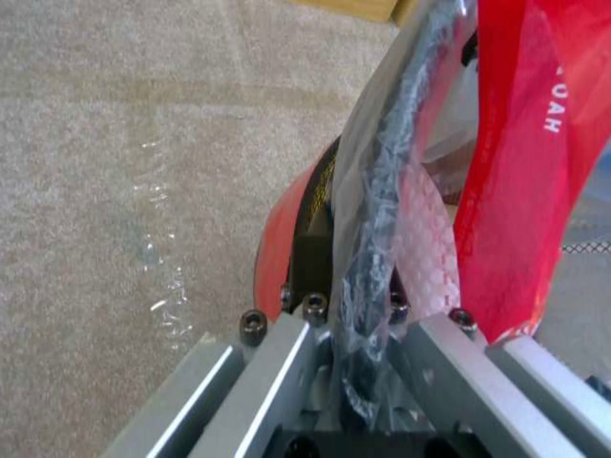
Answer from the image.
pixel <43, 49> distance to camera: 43 centimeters.
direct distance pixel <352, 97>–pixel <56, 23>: 53 centimeters.
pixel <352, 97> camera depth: 70 centimeters.
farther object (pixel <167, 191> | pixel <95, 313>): Pixel <167, 191>.
